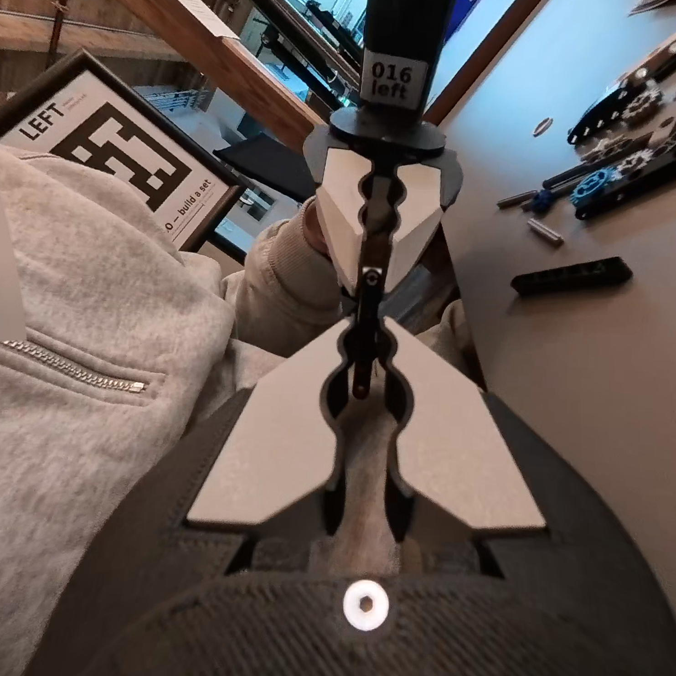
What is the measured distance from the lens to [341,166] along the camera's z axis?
0.196 meters

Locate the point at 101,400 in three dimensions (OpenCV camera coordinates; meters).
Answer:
(-0.115, 0.031, 0.190)

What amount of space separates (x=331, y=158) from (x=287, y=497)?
18.3 centimetres

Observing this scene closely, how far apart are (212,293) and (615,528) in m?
0.303

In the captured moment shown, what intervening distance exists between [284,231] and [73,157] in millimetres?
524

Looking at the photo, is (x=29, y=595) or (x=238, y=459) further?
(x=29, y=595)

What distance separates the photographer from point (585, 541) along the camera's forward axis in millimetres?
57

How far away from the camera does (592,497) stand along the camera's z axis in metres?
0.064

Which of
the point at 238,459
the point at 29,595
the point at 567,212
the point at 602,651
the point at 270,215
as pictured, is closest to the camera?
the point at 602,651

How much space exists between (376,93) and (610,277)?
0.607 feet

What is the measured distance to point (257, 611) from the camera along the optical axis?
0.160 feet

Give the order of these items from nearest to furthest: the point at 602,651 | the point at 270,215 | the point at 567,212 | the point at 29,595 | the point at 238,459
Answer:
1. the point at 602,651
2. the point at 238,459
3. the point at 29,595
4. the point at 567,212
5. the point at 270,215

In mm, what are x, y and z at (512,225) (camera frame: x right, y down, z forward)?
(115, -74, 233)

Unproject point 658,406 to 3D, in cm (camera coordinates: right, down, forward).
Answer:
(9.3, 2.0, 9.8)

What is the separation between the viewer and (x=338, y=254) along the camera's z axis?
0.532 ft

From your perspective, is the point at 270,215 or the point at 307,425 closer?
the point at 307,425

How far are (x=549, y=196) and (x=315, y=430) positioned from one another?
204mm

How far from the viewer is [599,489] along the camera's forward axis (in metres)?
0.099

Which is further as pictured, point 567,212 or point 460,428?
point 567,212

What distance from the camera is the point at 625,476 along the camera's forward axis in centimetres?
9.5

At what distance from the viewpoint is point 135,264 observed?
264 mm

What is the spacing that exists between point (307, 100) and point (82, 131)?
1654mm

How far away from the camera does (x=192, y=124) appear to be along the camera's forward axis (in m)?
5.229
